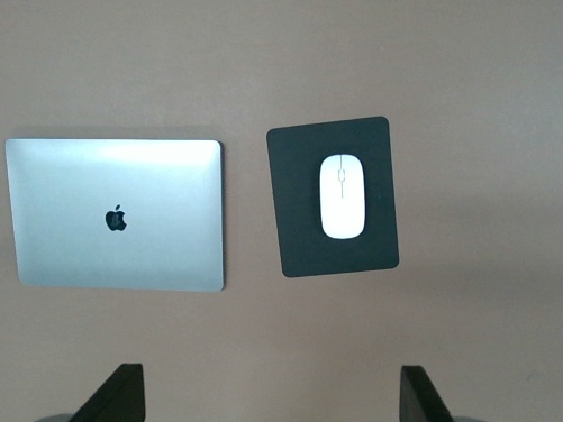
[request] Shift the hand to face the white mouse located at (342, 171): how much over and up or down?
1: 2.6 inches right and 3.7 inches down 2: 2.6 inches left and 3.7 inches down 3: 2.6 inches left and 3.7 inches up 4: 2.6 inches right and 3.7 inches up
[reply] 4
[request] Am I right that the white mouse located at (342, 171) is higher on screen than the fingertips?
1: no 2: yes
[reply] 2
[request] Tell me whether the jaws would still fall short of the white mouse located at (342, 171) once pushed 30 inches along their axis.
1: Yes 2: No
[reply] 2
